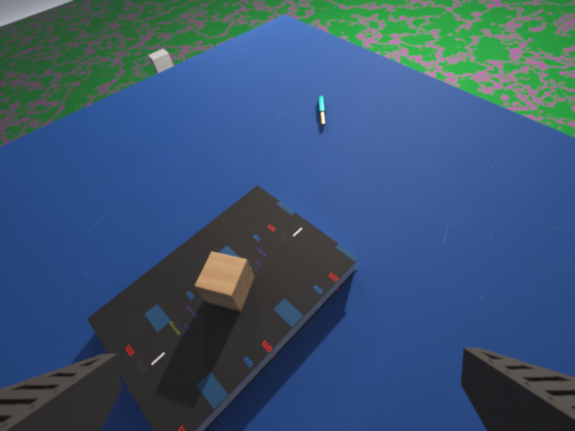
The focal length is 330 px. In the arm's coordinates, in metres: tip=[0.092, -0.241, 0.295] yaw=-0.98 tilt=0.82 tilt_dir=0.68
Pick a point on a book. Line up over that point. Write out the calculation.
Book: at (212, 342)
Going straight down, the gripper lands at: (317, 427)
Offset right in the picture ~ -0.089 m
Offset up in the picture ~ 0.065 m
Picture right, in the arm's axes = (cos(yaw), sin(yaw)) = (cos(-0.98), sin(-0.98)) = (0.557, -0.830)
Picture up, in the arm's axes = (-sin(yaw), cos(yaw)) = (0.830, 0.557)
Move = offset right * picture right + offset up * picture up = -0.089 * (0.557, -0.830) + 0.065 * (0.830, 0.557) = (0.004, 0.110) m
Goal = tip + move = (0.092, -0.241) + (0.004, 0.110) = (0.096, -0.131) m
Length of the move = sqrt(0.004**2 + 0.110**2) = 0.110 m
Lined up before moving (within 0.02 m)? 0.110 >= 0.02, so no
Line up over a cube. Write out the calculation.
Cube: at (225, 281)
Going straight down, the gripper lands at: (317, 427)
Offset right in the picture ~ -0.071 m
Offset up in the picture ~ 0.106 m
Picture right, in the arm's axes = (cos(yaw), sin(yaw)) = (cos(-0.98), sin(-0.98)) = (0.557, -0.830)
Picture up, in the arm's axes = (-sin(yaw), cos(yaw)) = (0.830, 0.557)
Move = offset right * picture right + offset up * picture up = -0.071 * (0.557, -0.830) + 0.106 * (0.830, 0.557) = (0.048, 0.118) m
Goal = tip + move = (0.092, -0.241) + (0.048, 0.118) = (0.140, -0.123) m
Length of the move = sqrt(0.048**2 + 0.118**2) = 0.127 m
Lined up before moving (within 0.02 m)? 0.127 >= 0.02, so no
